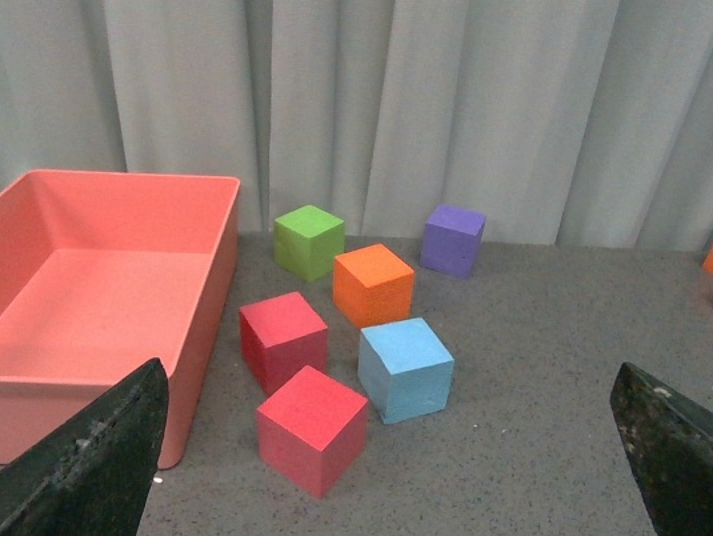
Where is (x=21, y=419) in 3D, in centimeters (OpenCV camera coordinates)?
(-22.8, 10.3, 34.9)

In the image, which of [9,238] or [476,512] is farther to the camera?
[9,238]

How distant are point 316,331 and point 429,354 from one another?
0.10 m

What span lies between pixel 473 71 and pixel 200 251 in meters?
0.39

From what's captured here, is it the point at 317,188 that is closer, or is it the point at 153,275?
the point at 153,275

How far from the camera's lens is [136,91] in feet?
2.03

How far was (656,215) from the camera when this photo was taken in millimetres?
735

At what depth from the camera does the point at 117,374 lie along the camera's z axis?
0.47 meters

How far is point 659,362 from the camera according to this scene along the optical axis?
1.788 feet

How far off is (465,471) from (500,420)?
6.7 centimetres

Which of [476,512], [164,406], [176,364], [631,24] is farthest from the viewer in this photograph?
[631,24]

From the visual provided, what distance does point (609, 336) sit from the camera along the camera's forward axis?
1.889 ft

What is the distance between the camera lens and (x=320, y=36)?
0.59 metres

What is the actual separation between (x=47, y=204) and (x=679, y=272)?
793 mm

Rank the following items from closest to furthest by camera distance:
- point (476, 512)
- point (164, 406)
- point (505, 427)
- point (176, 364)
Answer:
point (164, 406) → point (176, 364) → point (476, 512) → point (505, 427)

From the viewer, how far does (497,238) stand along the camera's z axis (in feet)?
2.43

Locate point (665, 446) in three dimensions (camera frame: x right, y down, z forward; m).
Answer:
(0.049, 0.028, 0.085)

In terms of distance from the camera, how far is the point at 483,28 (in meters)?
0.60

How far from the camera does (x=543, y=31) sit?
0.59 meters

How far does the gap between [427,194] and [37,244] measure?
0.48 metres

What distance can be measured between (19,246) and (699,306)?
0.78 metres

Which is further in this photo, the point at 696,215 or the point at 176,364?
the point at 696,215

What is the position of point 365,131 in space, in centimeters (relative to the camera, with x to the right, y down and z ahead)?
(1.1, -16.9, 66.7)
